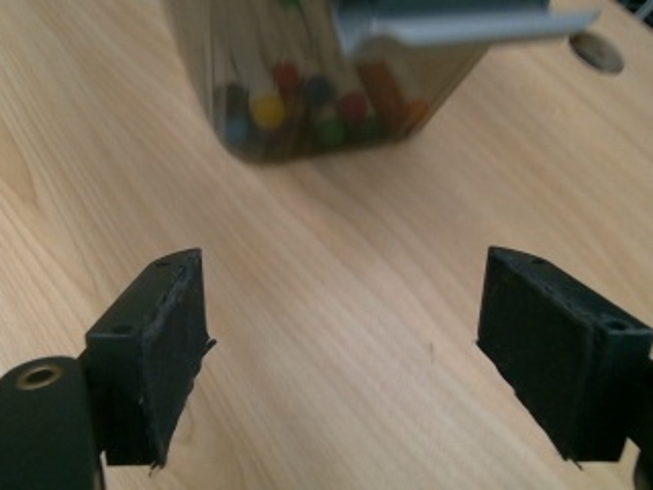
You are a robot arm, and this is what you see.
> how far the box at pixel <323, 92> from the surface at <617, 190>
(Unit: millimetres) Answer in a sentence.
The distance separating the box at pixel <323, 92> and the surface at <617, 190> is roughly 212 mm.
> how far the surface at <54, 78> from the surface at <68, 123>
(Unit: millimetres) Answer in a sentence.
The distance separating the surface at <54, 78> and the surface at <68, 123> is roughly 30 mm.
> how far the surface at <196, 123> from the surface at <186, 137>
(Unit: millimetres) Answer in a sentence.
The distance separating the surface at <196, 123> and the surface at <186, 137> is roughly 11 mm.
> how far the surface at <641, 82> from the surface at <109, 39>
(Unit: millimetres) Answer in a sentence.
The distance separating the surface at <641, 82> and the surface at <109, 39> is roughly 383 mm.
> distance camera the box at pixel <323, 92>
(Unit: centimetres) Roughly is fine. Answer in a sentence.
In camera coordinates, the box at pixel <323, 92> has a depth of 19 cm.
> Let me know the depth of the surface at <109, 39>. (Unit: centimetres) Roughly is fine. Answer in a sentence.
Seen from the camera, the surface at <109, 39> lies at a depth of 23 cm.
